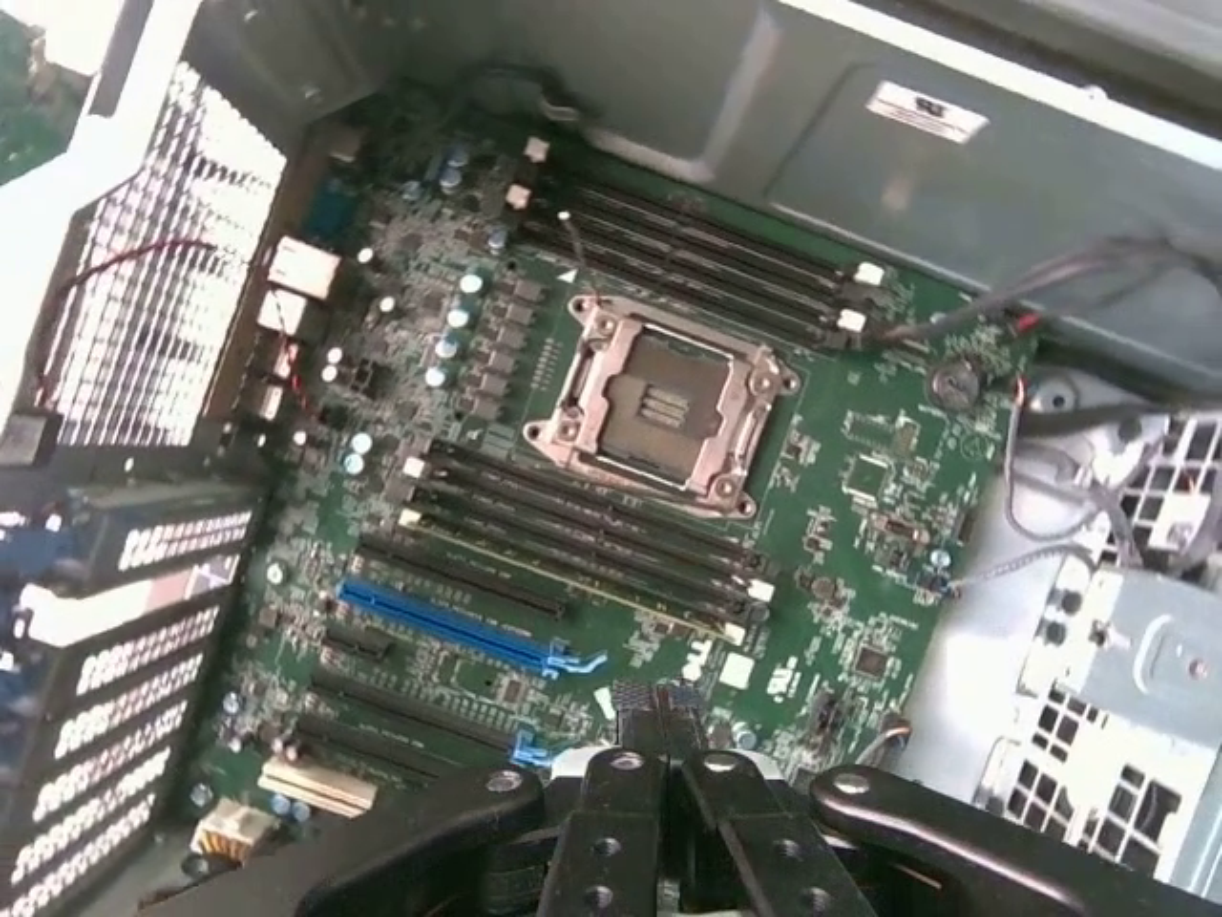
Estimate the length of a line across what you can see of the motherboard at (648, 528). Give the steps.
Actual span ≈ 29.2 cm
Edges: (266, 446), (947, 593)
Span in pixels = √((947 − 266)² + (593 − 446)²) = 697 px
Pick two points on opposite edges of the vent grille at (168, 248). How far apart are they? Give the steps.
Actual span ≈ 11.2 cm
Edges: (103, 444), (220, 97)
Span in pixels = √((220 − 103)² + (444 − 97)²) = 366 px
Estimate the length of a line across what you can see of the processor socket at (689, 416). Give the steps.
Actual span ≈ 8.4 cm
Edges: (568, 376), (758, 440)
Span in pixels = √((758 − 568)² + (440 − 376)²) = 200 px
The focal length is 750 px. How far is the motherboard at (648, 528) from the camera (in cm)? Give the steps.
Distance = focal length × actual span / span in pixels = 750 × 29.2 / 697 = 31.4 cm
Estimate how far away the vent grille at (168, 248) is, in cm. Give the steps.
Distance = focal length × actual span / span in pixels = 750 × 11.2 / 366 = 23.0 cm
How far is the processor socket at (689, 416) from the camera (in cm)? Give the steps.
Distance = focal length × actual span / span in pixels = 750 × 8.4 / 200 = 31.5 cm
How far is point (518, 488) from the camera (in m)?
0.317
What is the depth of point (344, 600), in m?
0.310
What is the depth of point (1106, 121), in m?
0.173
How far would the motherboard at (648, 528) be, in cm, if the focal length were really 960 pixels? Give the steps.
Distance = focal length × actual span / span in pixels = 960 × 29.2 / 697 = 40.2 cm
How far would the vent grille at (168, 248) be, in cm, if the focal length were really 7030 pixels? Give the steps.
Distance = focal length × actual span / span in pixels = 7030 × 11.2 / 366 = 215.1 cm
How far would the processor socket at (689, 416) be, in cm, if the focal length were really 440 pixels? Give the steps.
Distance = focal length × actual span / span in pixels = 440 × 8.4 / 200 = 18.5 cm
